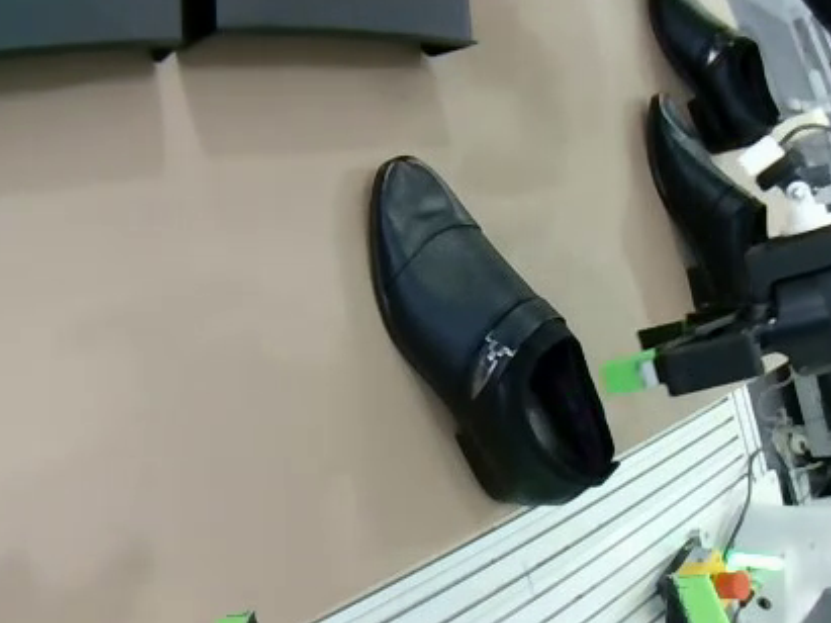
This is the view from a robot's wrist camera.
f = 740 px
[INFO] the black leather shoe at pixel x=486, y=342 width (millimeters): 98
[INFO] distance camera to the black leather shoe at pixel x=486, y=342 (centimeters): 48.6
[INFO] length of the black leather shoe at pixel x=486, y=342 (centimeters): 27.0
